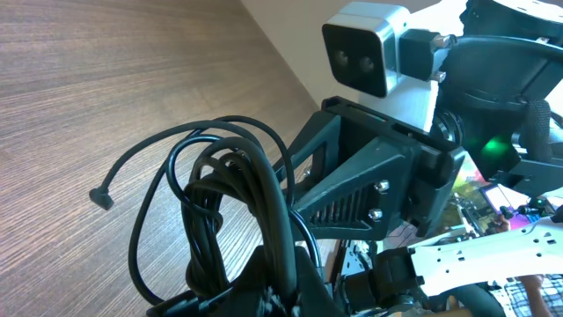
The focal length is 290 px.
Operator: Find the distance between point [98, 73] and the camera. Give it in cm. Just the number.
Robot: 38.9
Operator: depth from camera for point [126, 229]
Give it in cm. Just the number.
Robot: 32.0
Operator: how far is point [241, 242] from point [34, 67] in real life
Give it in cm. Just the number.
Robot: 34.2
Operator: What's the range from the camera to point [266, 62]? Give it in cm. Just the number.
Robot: 81.1
